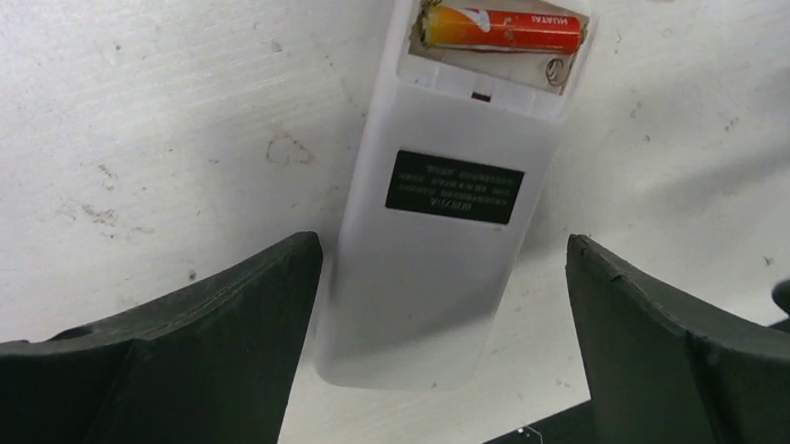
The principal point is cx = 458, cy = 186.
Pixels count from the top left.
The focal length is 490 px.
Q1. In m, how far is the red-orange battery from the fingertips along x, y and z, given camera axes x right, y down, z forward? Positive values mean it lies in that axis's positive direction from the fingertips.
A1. 0.004, -0.056, -0.027

